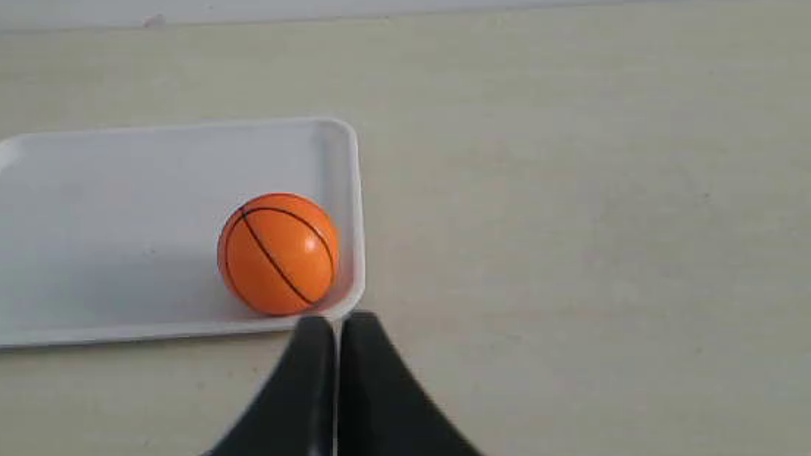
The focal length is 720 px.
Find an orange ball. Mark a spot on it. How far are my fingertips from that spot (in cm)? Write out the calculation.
Where the fingertips would meet: at (336, 365), depth ≈ 12.0 cm
Orange ball: at (277, 244), depth ≈ 33.4 cm
Ahead = object depth - fingertip depth = 33.4 - 12.0 = 21.4 cm
Right of the fingertips ≈ -2.8 cm
Down from the fingertips ≈ 0.1 cm
Distance = √(ahead² + right² + down²) = √(21.4² + (-2.8)² + 0.1²) = 21.6 cm
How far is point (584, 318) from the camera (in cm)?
35.5
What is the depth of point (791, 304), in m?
0.353
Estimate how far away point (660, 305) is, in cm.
35.9
